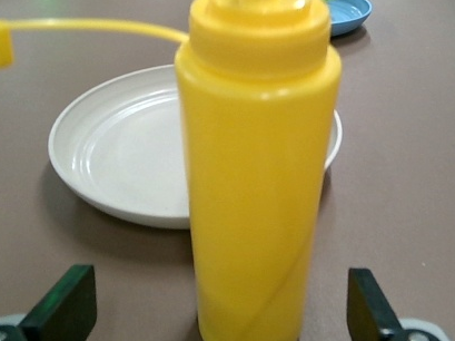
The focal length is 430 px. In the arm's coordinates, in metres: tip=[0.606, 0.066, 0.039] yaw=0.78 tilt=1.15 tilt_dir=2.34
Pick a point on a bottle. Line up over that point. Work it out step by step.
Bottle: pixel (256, 139)
Spot straight below the gripper: (226, 277)
Offset right in the picture ≈ 0.011 m
Offset up in the picture ≈ -0.018 m, after correcting for the viewing angle (in raw pixels, the point is above the landing spot)
Picture right, in the arm's axes = (cos(yaw), sin(yaw)) = (cos(0.78), sin(0.78)) = (0.711, 0.703)
Picture up, in the arm's axes = (-sin(yaw), cos(yaw)) = (-0.703, 0.711)
Move = offset right × picture right + offset up × picture up = 0.011 × (0.711, 0.703) + (-0.018) × (-0.703, 0.711) = (0.020, -0.005) m
Target = tip + move = (0.606, 0.066) + (0.020, -0.005) = (0.626, 0.061) m
Distance to move = √(0.020² + (-0.005)²) = 0.021 m
Lined up already (within 0.02 m)? 0.021 ≥ 0.02, so no
